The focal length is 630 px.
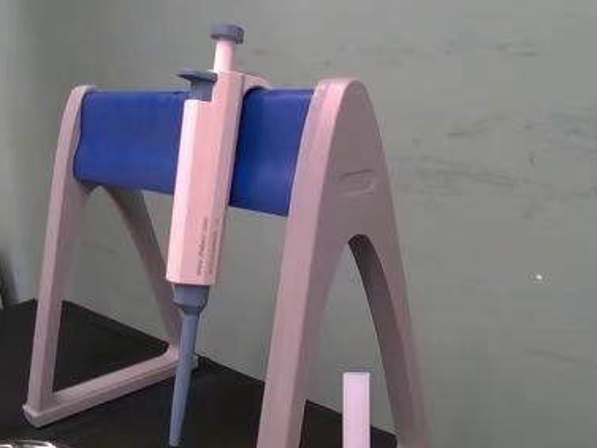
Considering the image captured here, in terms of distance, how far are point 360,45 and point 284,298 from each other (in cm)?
50.6

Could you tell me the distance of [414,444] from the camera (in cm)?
40.9

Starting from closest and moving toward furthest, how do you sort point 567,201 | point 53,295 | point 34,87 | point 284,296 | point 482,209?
point 284,296 < point 53,295 < point 567,201 < point 482,209 < point 34,87

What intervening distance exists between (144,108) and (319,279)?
7.94 inches

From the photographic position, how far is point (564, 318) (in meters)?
0.643

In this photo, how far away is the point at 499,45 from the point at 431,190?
6.79 inches

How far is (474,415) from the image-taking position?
0.739 m

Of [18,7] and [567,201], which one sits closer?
[567,201]

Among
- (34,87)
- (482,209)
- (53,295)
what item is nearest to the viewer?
(53,295)

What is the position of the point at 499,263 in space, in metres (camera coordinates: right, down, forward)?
(0.222, 0.044, 0.681)

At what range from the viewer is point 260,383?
0.570 meters

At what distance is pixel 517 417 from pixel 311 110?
0.538 meters

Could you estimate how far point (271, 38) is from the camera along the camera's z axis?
33.11 inches

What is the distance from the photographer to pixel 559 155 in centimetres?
61.8

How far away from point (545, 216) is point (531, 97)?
12.1cm

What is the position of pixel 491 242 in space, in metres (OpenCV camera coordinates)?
(0.214, 0.021, 0.683)

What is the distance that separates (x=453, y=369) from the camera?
0.746 m

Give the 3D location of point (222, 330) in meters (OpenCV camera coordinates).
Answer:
(-0.124, 0.176, 1.022)

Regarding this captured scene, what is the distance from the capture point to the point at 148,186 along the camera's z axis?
435 mm

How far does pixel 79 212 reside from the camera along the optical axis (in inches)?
19.98

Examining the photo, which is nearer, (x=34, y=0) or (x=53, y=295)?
(x=53, y=295)

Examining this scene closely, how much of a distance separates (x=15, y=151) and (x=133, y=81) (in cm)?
49.7

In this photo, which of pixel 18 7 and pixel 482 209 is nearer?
pixel 482 209
